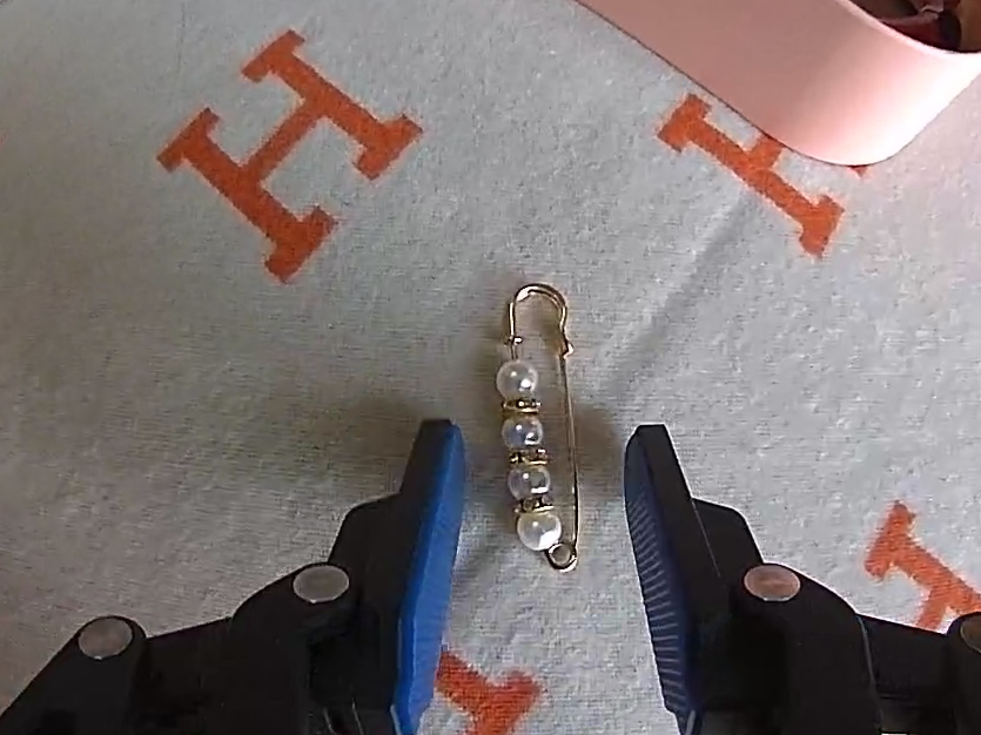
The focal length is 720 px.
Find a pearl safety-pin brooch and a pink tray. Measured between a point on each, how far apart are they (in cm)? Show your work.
Pearl safety-pin brooch: pixel (544, 531), depth ≈ 12.3 cm
Pink tray: pixel (766, 38), depth ≈ 14.0 cm
Offset across the image ≈ 10.6 cm
Depth offset = 14.0 − 12.3 = 1.7 cm
Distance = √(offset across the image² + depth offset²) = √(10.6² + 1.7²) = 10.7 cm
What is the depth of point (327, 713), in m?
0.06
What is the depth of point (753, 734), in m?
0.07
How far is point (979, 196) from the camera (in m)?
0.17
